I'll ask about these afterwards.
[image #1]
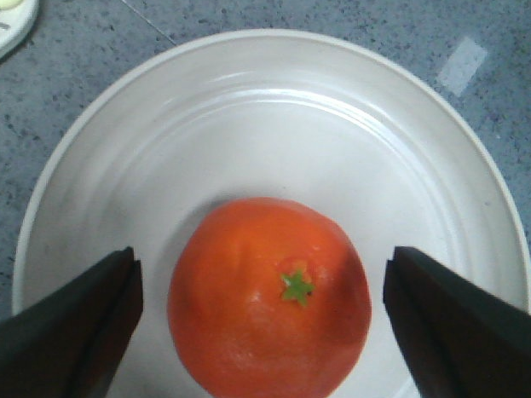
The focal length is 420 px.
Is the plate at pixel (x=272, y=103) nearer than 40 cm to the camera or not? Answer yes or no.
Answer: yes
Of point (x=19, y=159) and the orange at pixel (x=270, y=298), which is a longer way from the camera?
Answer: point (x=19, y=159)
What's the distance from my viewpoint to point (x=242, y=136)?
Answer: 20 cm
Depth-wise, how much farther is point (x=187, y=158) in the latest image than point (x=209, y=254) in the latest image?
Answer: 6 cm
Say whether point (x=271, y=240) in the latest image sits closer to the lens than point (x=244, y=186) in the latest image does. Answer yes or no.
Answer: yes
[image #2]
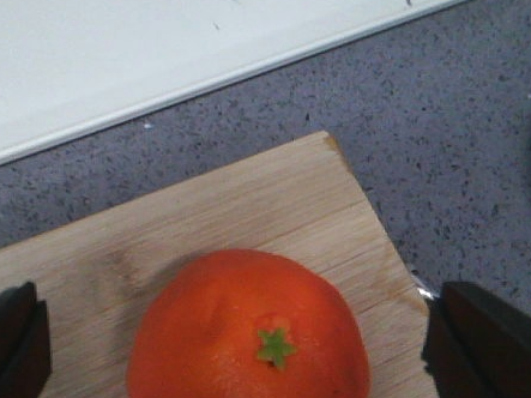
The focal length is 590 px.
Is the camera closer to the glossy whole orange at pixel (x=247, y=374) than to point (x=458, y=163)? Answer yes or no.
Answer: yes
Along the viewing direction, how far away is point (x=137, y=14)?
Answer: 26 cm
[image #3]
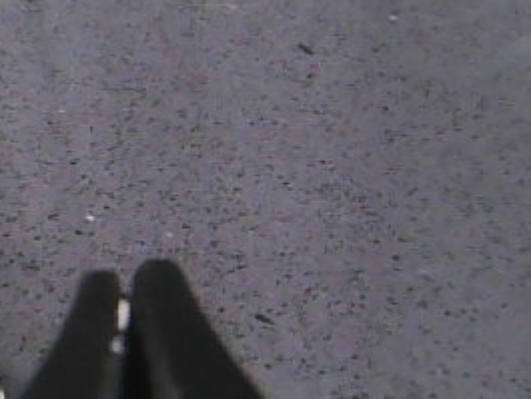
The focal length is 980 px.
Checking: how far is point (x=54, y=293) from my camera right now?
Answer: 35 cm
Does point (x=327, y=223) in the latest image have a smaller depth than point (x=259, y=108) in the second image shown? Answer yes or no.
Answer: no
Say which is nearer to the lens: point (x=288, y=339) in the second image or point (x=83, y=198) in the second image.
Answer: point (x=288, y=339) in the second image
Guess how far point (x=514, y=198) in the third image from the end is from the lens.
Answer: 22 cm
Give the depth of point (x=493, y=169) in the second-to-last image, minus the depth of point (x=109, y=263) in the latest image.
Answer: -10 cm
